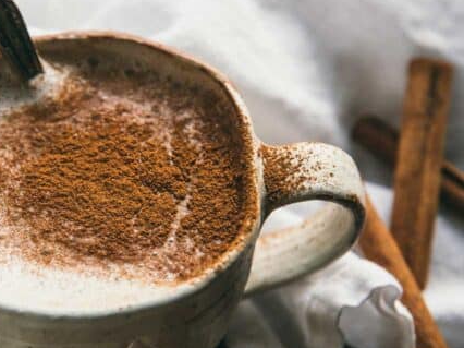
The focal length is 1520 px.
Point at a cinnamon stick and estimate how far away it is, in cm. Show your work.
Pixel: (419, 160)
Edge pixels: (417, 283), (430, 58)
Size in the image = √((430 − 417)² + (283 − 58)²) = 225 px
Real size ≈ 7.2 cm
Depth = focal length × real size / size in the image = 1520 × 7.2 / 225 = 48.6 cm
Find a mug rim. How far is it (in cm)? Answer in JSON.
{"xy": [78, 315], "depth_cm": 36.5}
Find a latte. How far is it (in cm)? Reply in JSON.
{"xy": [80, 180], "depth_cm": 40.8}
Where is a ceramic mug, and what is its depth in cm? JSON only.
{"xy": [151, 327], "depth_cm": 37.5}
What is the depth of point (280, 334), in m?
0.45
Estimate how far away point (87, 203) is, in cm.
40.3
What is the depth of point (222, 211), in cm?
39.9
